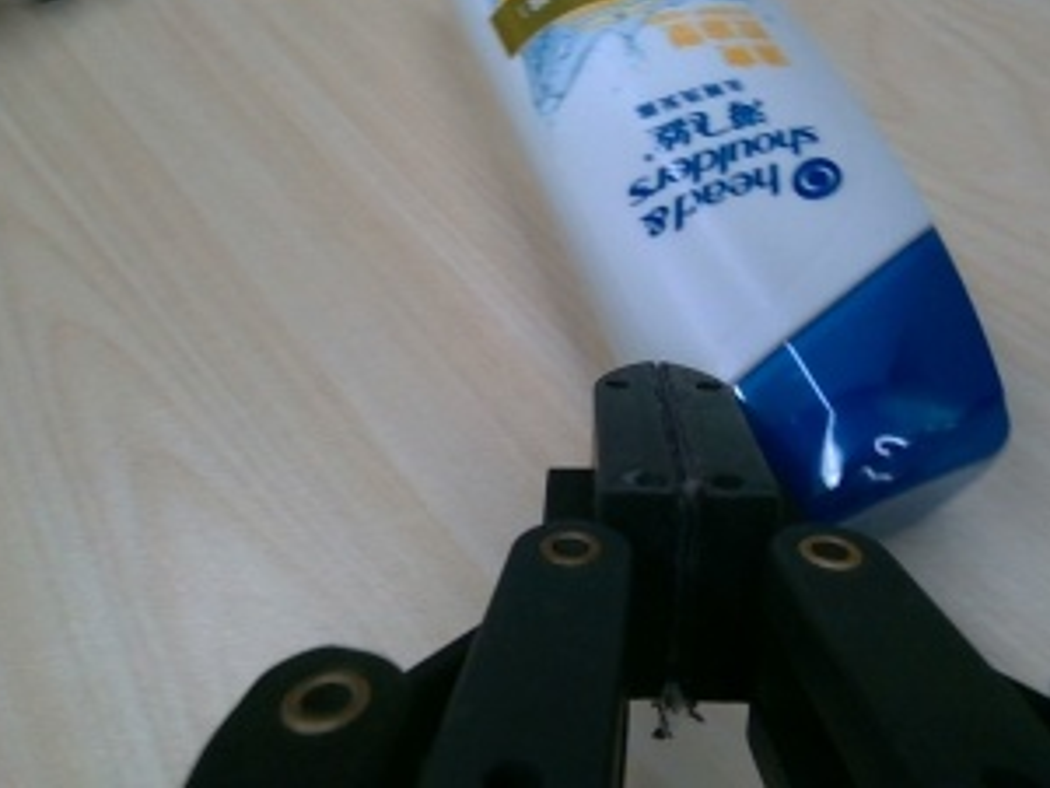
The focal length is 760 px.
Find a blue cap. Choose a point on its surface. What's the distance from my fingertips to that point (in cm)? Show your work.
Where the fingertips would meet: at (639, 411), depth: about 11.2 cm
Blue cap: at (873, 401), depth: about 10.8 cm
Ahead = object depth - fingertip depth = 10.8 - 11.2 = -0.4 cm
Right of the fingertips: about 3.3 cm
Down from the fingertips: about -0.2 cm
Distance = sqrt(ahead^2 + right^2 + down^2) = sqrt((-0.4)^2 + 3.3^2 + (-0.2)^2) = 3.3 cm
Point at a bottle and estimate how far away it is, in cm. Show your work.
Pixel: (754, 239)
Edges: (578, 265), (873, 128)
Size in the image = sqrt((873 - 578)^2 + (265 - 128)^2) = 325 px
Physical size: about 5.4 cm
Distance = focal length * physical size / size in the image = 760 * 5.4 / 325 = 12.6 cm
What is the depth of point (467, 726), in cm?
5.0
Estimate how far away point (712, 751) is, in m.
0.092
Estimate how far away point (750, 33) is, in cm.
13.0
